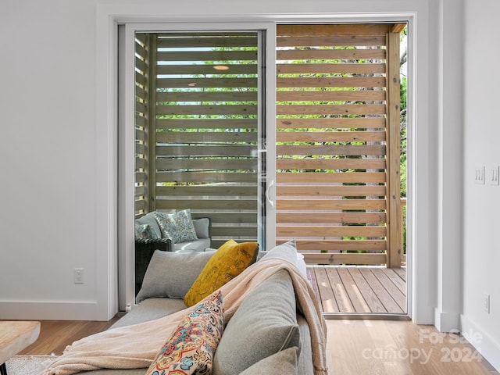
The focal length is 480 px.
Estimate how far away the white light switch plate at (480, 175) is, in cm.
304.7
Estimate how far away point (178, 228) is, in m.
3.80
